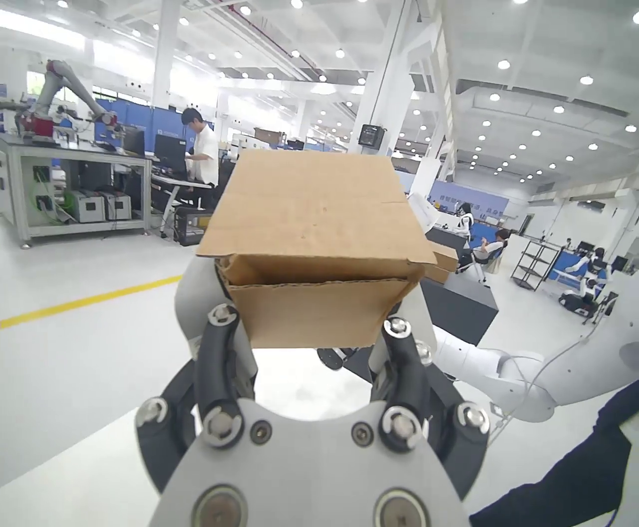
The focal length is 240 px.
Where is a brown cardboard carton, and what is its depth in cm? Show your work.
Pixel: (318, 242)
Opposite edges: (198, 248), (430, 248)
Apparent size = 430 − 198 = 232 px
Physical size ≈ 8.4 cm
Distance from the camera = focal length × physical size ÷ apparent size = 240 × 8.4 ÷ 232 = 8.7 cm
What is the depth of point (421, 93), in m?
6.520
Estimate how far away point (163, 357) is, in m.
1.419
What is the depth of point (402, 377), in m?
0.076
